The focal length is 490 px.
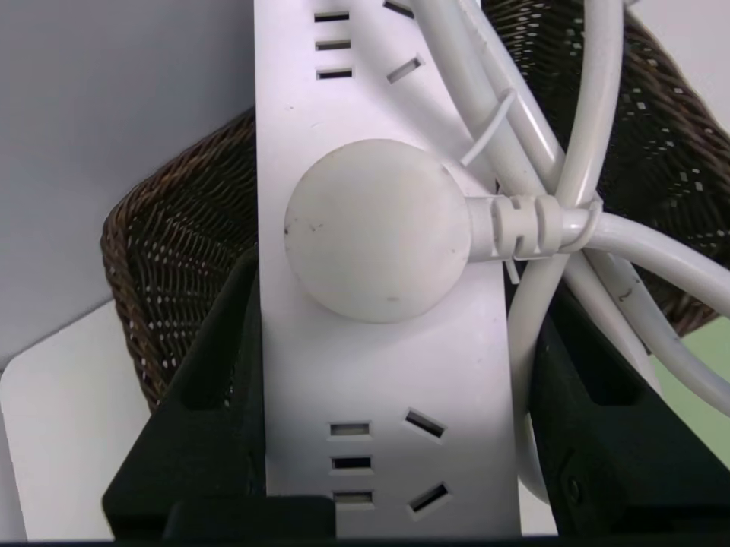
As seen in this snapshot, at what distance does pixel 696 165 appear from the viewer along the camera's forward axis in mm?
219

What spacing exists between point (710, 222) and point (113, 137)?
0.963 ft

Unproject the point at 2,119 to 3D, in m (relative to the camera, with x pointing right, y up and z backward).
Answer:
(-0.169, 0.072, -0.222)

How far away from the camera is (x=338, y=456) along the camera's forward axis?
0.332 feet

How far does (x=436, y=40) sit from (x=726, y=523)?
0.091 m

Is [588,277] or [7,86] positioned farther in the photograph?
[7,86]

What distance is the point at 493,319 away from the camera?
0.333ft

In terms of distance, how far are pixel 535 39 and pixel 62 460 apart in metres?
0.451

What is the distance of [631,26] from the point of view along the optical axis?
23.2 cm

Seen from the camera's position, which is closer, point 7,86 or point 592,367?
point 592,367

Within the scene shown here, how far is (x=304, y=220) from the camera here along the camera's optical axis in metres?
0.087

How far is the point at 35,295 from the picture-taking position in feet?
1.148

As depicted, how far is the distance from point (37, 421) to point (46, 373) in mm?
39

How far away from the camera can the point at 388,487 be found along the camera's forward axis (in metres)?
0.101

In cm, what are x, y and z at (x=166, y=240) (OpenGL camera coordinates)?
(-12.6, 2.1, -30.6)

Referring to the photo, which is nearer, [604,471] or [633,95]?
[604,471]

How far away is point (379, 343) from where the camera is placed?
102 millimetres
